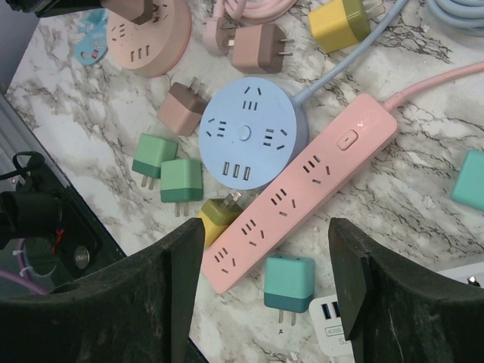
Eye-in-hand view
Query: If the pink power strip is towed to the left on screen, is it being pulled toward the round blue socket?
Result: yes
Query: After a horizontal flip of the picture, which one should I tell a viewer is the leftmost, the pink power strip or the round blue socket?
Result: the pink power strip
